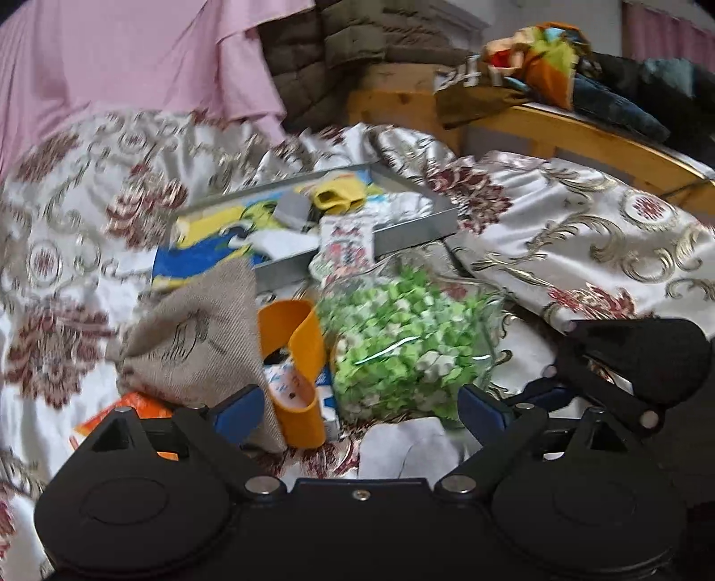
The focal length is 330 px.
The 3D distance between the point at 520,191 and the point at 300,233 comes to twenty-nine centimetres.
The camera's distance to the point at 260,196 is greater than its distance to the point at 411,245 by twelve centimetres.
The point at 452,36 appears at a camera distance of one hundred forty-five centimetres.
Compared with the point at 507,191, the point at 214,174 is farther from the lens by thirteen centimetres.
The photo places the point at 300,233 at a depth of forty-one centimetres.
The point at 520,191 is at a depth of thirty-eight centimetres.
Going straight from the point at 452,36 to the point at 214,174 covers one hundred eighty-five centimetres.
